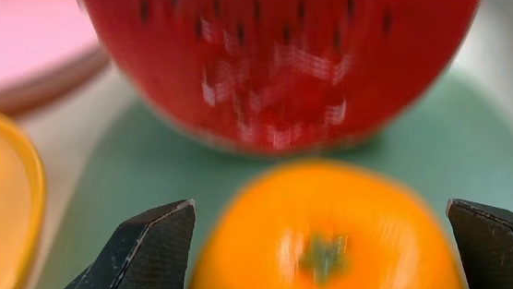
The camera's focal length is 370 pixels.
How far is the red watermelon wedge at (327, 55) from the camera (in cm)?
14.9
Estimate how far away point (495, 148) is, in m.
0.17
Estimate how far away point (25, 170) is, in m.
0.17
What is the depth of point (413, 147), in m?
0.17
